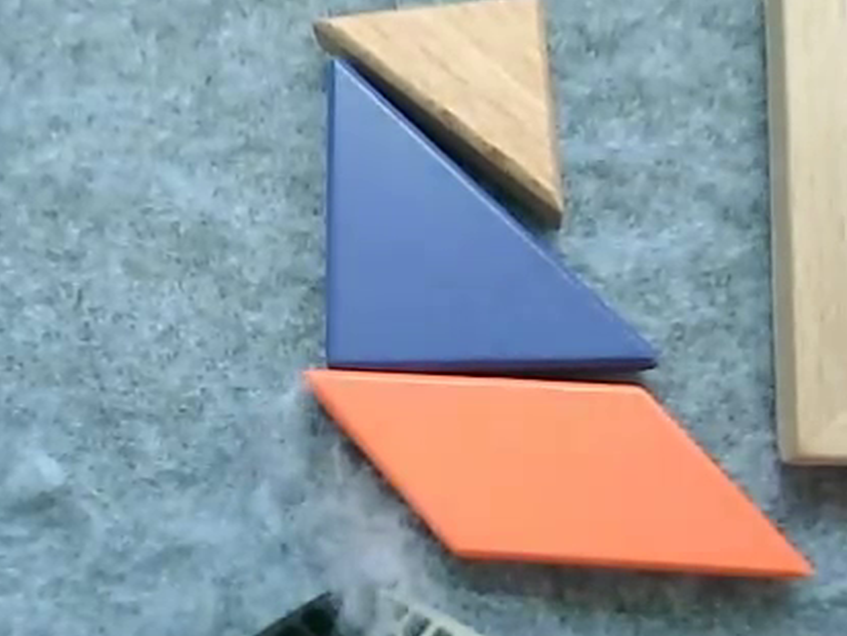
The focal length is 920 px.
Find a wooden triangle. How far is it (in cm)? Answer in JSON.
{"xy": [466, 74], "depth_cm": 13.3}
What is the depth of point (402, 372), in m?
0.130
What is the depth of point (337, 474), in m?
0.136
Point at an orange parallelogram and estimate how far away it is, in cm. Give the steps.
Location: (558, 474)
Edges: (552, 562), (564, 382)
Span in pixels = √((564 − 552)² + (562 − 382)²) = 180 px
Actual span ≈ 2.5 cm
Depth = focal length × actual span ÷ span in pixels = 920 × 2.5 ÷ 180 = 12.8 cm
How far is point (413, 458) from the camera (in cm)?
12.7
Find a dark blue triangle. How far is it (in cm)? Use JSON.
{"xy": [446, 269], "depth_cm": 13.0}
